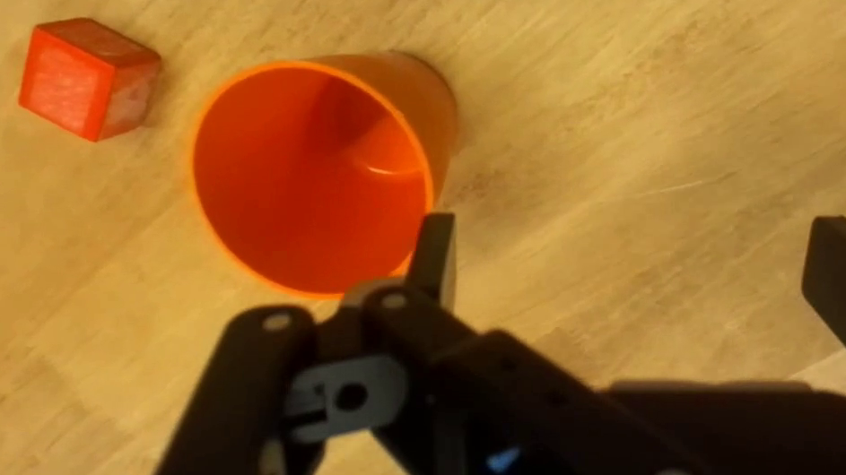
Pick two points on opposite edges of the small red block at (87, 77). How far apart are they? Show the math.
Real size ≈ 4.4 cm
Opposite edges: (62, 127), (111, 30)
Size in pixels = √((111 − 62)² + (127 − 30)²) = 109 px
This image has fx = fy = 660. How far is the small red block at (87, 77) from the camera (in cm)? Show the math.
Depth = focal length × real size / size in pixels = 660 × 4.4 / 109 = 26.6 cm
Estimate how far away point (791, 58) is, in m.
0.245
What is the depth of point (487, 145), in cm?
27.5
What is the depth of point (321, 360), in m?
0.109
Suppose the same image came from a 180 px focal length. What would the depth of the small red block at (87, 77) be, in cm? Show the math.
Depth = focal length × real size / size in pixels = 180 × 4.4 / 109 = 7.3 cm
